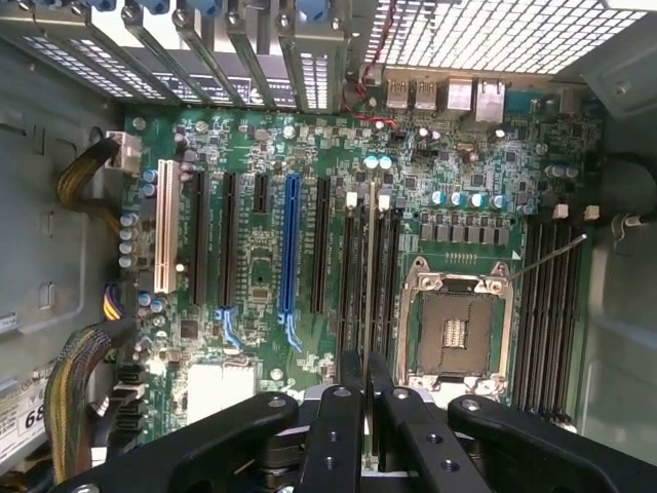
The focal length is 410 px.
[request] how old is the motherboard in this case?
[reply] Can't tell its age from the photo.
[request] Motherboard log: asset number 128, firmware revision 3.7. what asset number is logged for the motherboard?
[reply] The logged asset number is 128.
[request] Estimate how far from the lens the spot at pixel column 366, row 289 is. Give it in cm.
[reply] 27.0
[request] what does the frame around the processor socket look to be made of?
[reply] It looks like metal.
[request] Range to the surface at column 310, row 167 in cm?
[reply] 26.8
[request] From the camera's point of view, is the square metal processor socket at pixel column 454, row 329 more than 10 cm away? (Y/N)
[reply] Y
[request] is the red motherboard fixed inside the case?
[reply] The motherboard is green, not red.
